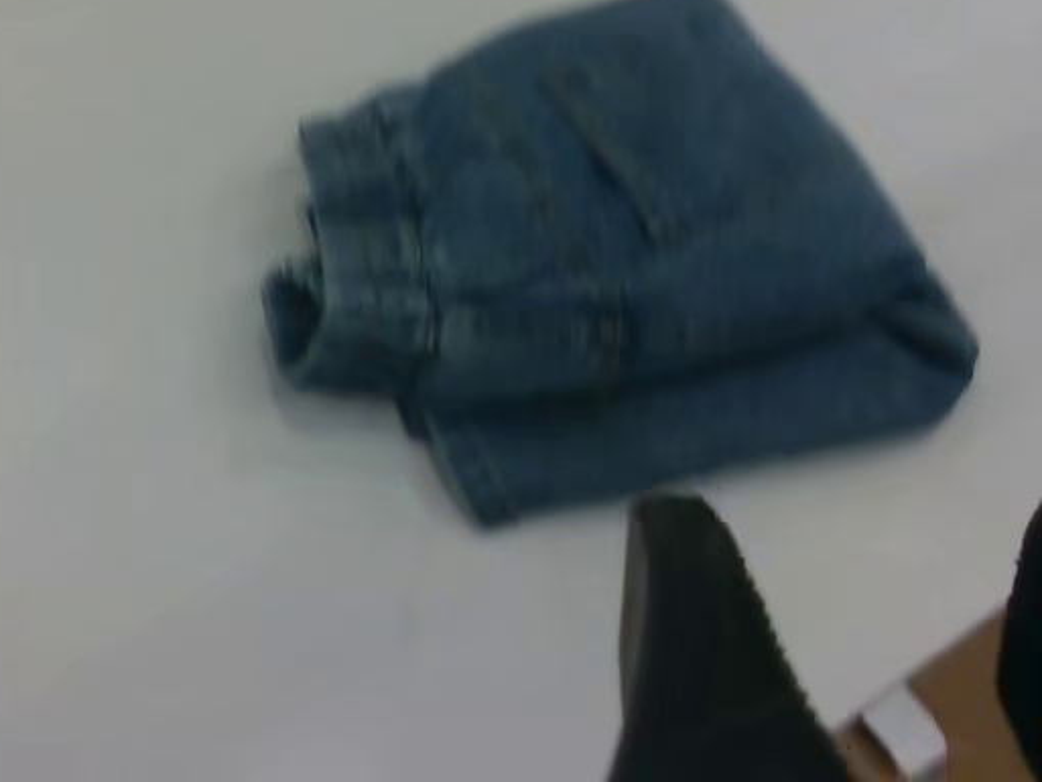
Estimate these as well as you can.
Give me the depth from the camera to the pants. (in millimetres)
About 517 millimetres
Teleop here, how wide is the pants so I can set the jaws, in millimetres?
About 270 millimetres
